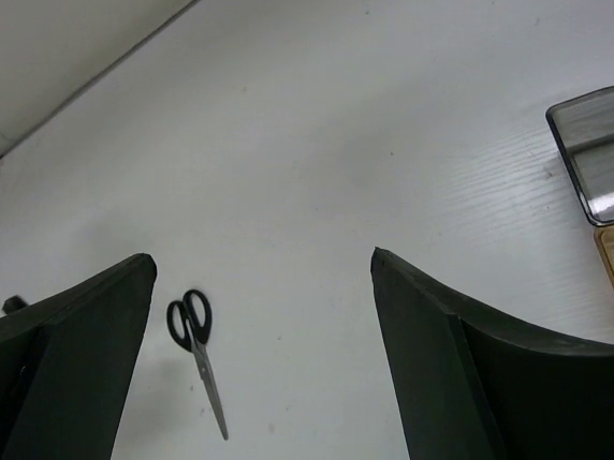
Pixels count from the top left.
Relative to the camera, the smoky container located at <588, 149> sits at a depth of 9.5 in.
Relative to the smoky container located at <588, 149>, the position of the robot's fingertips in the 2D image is lower.
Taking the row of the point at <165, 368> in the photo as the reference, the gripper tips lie above it.
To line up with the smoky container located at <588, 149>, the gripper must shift right.
